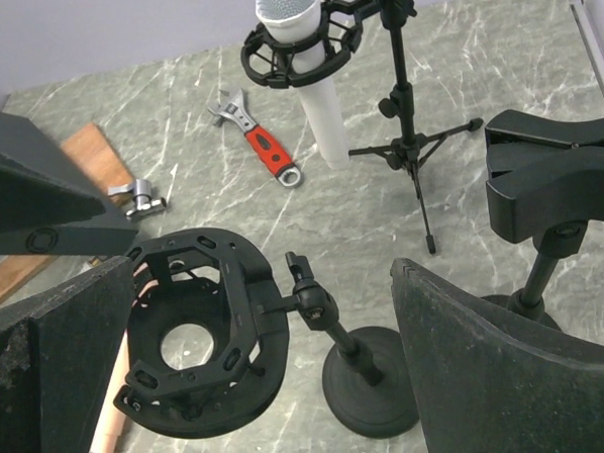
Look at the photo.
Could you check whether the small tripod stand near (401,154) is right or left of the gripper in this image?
right

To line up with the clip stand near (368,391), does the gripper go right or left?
right

